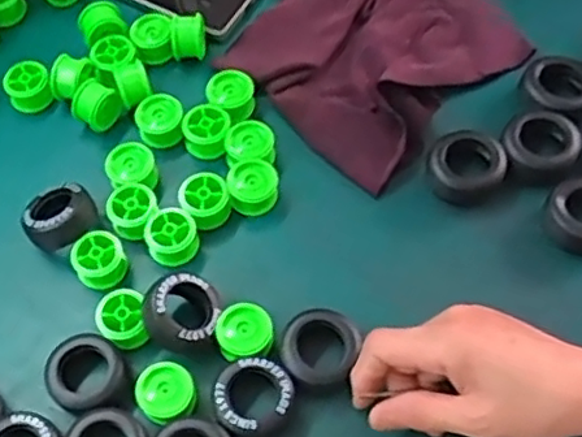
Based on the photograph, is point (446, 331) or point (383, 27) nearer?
point (446, 331)

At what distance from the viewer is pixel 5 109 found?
57.7cm

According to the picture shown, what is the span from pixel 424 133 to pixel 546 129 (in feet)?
0.26

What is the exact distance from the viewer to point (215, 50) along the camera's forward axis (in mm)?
598

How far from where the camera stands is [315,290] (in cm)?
52.4

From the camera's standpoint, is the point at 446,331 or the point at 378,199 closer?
the point at 446,331

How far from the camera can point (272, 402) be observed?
453mm

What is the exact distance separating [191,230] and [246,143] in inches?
3.01

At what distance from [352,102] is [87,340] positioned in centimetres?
25.0

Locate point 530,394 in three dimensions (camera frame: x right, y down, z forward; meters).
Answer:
(0.122, 0.091, 0.397)

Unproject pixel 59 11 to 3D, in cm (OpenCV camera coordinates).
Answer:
(-19.0, -16.9, 62.0)

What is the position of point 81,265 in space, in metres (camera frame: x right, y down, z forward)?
(-0.137, 0.031, 0.485)

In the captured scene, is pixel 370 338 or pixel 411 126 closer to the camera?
pixel 370 338

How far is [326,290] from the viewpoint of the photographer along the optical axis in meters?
0.52

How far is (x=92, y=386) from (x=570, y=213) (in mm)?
322

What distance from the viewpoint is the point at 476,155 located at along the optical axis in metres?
0.54

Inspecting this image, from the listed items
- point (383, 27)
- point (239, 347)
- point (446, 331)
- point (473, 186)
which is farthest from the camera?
point (383, 27)

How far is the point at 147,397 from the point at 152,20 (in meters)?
0.29

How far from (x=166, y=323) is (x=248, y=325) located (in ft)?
0.17

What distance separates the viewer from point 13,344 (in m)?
0.47

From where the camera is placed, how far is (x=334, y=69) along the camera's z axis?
22.41 inches

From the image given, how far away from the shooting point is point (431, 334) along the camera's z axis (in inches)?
16.24

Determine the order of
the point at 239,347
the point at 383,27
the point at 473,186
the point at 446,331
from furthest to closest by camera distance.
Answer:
the point at 383,27 → the point at 473,186 → the point at 239,347 → the point at 446,331
